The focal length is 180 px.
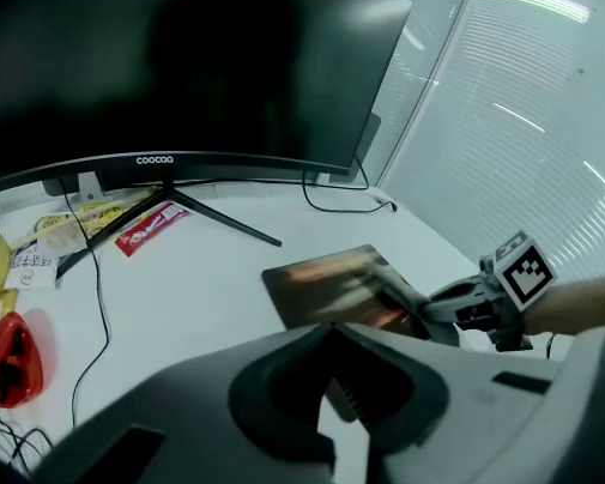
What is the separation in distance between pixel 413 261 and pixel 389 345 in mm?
367

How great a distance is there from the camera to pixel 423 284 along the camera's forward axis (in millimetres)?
313

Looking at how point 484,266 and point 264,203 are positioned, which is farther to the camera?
point 264,203

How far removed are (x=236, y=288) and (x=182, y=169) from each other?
297mm

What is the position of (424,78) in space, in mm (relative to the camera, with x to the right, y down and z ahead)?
(441, -622, 437)

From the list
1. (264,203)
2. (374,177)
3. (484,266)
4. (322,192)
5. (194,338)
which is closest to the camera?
(194,338)

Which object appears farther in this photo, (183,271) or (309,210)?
(309,210)

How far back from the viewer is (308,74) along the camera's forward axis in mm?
185

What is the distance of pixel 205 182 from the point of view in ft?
1.223

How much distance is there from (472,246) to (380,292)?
1.747ft

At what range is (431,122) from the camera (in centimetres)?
50.9

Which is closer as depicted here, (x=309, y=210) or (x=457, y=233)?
(x=309, y=210)

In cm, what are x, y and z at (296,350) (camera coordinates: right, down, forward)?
(-0.4, 4.8, 7.4)

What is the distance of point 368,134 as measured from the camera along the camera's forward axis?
1.567 ft

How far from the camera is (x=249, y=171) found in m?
0.415

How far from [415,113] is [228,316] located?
0.857m

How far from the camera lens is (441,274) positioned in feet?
1.175

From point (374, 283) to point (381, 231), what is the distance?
0.632ft

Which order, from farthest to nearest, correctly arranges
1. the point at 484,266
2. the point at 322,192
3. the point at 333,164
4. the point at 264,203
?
the point at 322,192
the point at 264,203
the point at 333,164
the point at 484,266

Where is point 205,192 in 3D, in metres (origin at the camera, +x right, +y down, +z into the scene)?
(-0.201, -0.100, 0.349)

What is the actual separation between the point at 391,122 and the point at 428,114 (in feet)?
0.574

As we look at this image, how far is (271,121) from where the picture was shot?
0.212m

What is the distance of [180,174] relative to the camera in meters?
0.341
